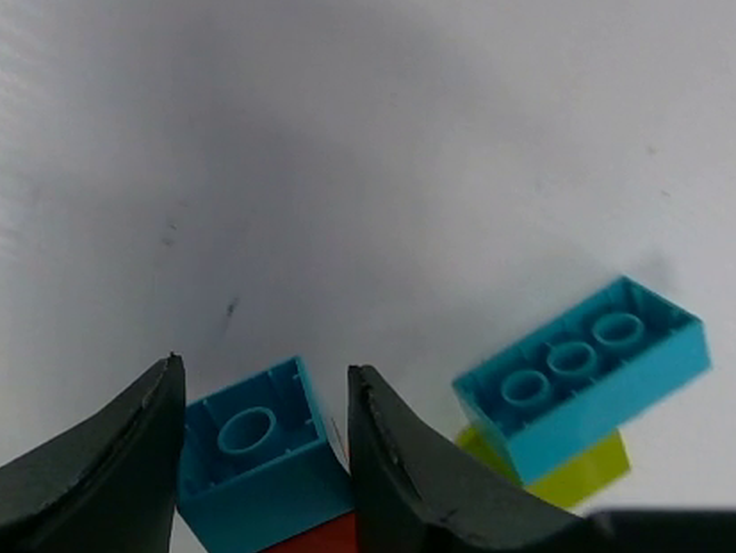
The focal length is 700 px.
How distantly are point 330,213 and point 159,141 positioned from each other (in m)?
0.046

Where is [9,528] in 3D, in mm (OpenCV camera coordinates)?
(-31, 22, 57)

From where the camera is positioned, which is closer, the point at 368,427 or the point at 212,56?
the point at 368,427

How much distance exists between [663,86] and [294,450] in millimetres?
143

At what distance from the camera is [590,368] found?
19.8cm

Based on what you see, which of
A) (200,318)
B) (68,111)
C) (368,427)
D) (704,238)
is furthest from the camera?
(704,238)

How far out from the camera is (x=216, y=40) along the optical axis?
152 millimetres

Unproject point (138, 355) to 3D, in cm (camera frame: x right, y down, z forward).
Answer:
(-5.9, 2.0, 17.5)

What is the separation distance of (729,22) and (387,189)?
0.342ft

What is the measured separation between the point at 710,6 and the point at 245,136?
12.9 centimetres

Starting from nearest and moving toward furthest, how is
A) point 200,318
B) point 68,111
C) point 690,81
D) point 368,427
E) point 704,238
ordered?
point 368,427 → point 68,111 → point 200,318 → point 690,81 → point 704,238

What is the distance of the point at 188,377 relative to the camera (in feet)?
0.598

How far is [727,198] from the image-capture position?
224mm

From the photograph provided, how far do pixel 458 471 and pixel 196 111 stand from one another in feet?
0.344

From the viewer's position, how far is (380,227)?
0.607 feet

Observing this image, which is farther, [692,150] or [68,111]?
[692,150]

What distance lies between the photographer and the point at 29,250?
0.155 metres

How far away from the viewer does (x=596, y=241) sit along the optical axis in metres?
0.213

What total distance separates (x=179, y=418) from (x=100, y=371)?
0.060 m

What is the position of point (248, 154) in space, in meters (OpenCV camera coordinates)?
(-0.029, -0.029, 0.164)

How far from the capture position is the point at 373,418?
10.9 centimetres

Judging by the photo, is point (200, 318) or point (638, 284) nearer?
point (200, 318)

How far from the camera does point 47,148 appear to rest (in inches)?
5.80
